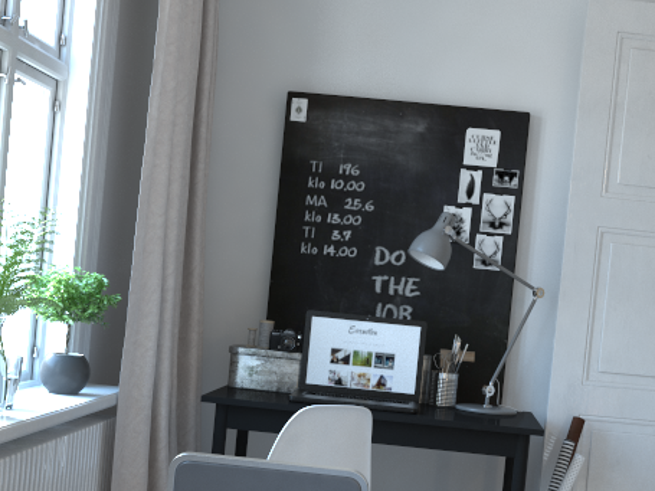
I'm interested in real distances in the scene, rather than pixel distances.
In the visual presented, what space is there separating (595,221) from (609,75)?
550 mm

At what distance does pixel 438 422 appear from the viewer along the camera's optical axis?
167 inches

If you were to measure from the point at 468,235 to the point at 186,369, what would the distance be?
1.20 meters

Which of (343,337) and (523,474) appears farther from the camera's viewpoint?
(343,337)

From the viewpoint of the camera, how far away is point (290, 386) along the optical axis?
15.4 ft

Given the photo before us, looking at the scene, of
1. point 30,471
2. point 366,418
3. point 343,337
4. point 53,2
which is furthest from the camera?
point 343,337

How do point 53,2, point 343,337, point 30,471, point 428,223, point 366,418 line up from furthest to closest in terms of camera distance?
point 428,223
point 343,337
point 53,2
point 366,418
point 30,471

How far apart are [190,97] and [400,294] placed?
112cm

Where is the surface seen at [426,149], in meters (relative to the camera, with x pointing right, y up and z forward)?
(0.39, 0.37, 4.99)

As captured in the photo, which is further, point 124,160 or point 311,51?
point 311,51

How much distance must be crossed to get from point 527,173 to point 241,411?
1.52 metres

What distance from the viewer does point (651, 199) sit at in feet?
15.9

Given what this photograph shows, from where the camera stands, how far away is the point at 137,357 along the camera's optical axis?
429cm

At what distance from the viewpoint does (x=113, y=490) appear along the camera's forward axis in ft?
13.8

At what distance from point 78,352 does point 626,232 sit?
2080 millimetres

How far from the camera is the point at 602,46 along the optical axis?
190 inches

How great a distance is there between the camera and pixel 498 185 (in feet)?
16.3

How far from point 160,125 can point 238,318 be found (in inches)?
41.4

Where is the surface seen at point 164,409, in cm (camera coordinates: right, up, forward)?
(-56, -57, 439)

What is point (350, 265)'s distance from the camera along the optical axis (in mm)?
4999

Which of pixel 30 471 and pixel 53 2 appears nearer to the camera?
pixel 30 471

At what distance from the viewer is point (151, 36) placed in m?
5.04

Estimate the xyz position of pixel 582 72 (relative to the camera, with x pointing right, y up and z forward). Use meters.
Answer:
(0.96, 0.65, 4.83)
